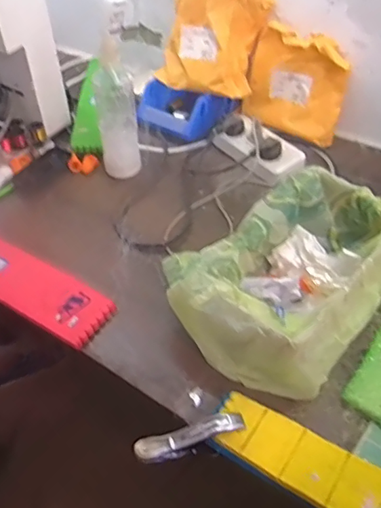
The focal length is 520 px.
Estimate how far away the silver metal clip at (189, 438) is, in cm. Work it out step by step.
Opposite edges: (135, 456), (243, 420)
Real span ≈ 12.0 cm
Span in the image = √((243 - 135)² + (456 - 420)²) = 114 px
Distance from the camera = focal length × real span / span in the image = 520 × 12.0 / 114 = 54.7 cm
